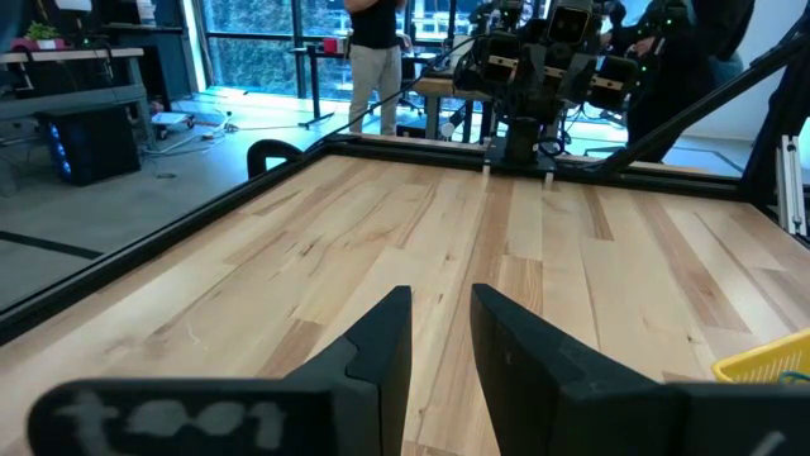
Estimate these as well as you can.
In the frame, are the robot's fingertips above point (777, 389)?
Yes.
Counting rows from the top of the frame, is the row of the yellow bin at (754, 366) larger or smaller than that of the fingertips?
Larger.
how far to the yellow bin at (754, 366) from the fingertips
25.0 cm.
